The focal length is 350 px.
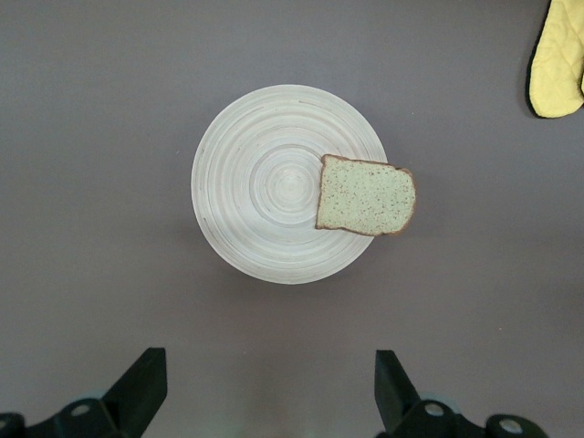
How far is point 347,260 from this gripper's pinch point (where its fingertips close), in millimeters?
401

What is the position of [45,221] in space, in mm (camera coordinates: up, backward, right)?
(3, -565, -403)

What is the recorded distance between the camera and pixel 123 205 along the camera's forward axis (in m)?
0.565

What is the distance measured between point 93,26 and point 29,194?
27.6 centimetres

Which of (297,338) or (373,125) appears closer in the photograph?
(373,125)

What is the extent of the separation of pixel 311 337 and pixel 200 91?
0.444 meters

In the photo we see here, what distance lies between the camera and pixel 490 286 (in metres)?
0.609

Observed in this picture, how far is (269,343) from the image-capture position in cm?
62.1

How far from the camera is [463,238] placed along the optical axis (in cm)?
59.0

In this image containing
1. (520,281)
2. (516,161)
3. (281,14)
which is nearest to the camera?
(281,14)

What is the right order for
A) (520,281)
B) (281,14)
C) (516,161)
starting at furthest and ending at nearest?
1. (520,281)
2. (516,161)
3. (281,14)

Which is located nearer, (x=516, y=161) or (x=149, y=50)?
(x=149, y=50)

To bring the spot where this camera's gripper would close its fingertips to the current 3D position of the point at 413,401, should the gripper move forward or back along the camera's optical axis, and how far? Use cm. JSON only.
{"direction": "back", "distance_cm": 5.2}

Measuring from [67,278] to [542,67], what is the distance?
82.0 centimetres

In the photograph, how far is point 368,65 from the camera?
0.534m

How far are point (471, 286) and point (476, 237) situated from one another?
0.288 ft

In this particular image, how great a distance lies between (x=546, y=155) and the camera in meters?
0.564

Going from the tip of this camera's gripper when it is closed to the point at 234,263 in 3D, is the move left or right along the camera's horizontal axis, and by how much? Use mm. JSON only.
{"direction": "left", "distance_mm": 85}

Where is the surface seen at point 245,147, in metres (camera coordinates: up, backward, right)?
(0.115, -0.538, -0.076)

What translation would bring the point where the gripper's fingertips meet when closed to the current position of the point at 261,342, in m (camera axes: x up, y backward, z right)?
(-0.148, -0.456, -0.048)

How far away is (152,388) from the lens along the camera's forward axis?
13.8 cm

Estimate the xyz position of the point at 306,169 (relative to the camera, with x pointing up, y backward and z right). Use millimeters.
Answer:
(84, -555, 18)

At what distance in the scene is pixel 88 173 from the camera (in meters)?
0.552

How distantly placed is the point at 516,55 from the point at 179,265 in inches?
24.62

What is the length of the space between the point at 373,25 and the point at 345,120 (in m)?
0.150

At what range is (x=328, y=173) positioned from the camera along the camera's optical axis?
53.5 cm

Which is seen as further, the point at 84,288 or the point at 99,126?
the point at 84,288
